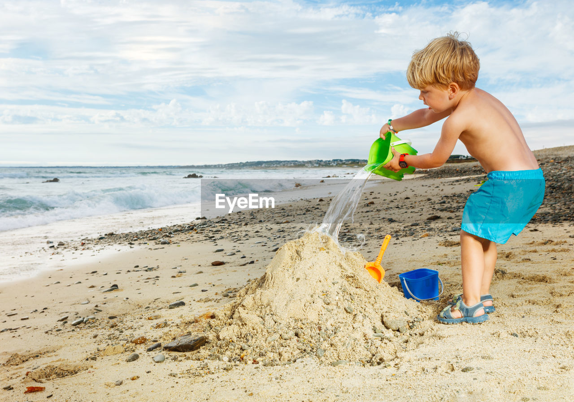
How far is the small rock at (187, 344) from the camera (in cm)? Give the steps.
Endpoints: (165, 344), (203, 344)
Real size ≈ 27.3 cm
Size in pixels = 203 − 165 = 38 px
Focal length ≈ 380 px
Depth = focal length × real size / size in pixels = 380 × 27.3 / 38 = 273.0 cm
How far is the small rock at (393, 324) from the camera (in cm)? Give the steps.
Endpoints: (383, 322), (407, 324)
Real size ≈ 17.0 cm
Size in pixels = √((407 − 383)² + (324 − 322)²) = 24 px
Depth = focal length × real size / size in pixels = 380 × 17.0 / 24 = 269.2 cm
